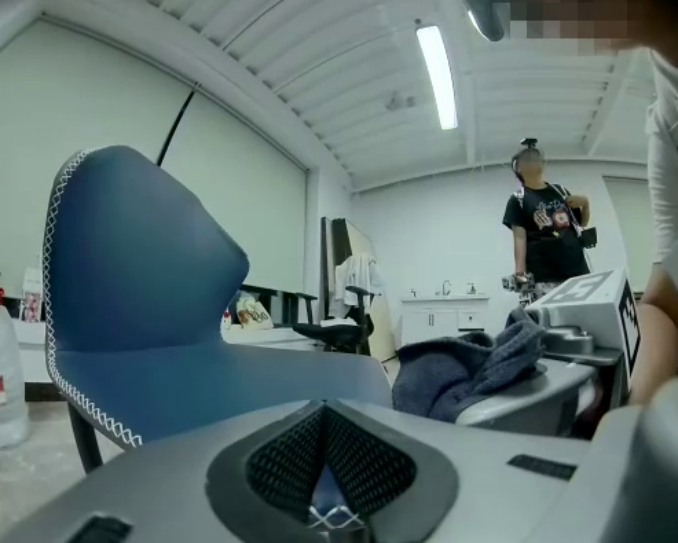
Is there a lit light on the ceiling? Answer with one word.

Yes

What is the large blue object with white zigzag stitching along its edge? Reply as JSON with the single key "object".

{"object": "chair"}

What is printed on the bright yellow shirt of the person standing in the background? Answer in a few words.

The shirt is black, not yellow; it has a printed graphic.

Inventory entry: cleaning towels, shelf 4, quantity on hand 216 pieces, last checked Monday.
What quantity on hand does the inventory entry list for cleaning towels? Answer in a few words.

216 pieces

Please determine how far apart the point at (498, 228) and the chair at (143, 308) are. Use meters.

3.51

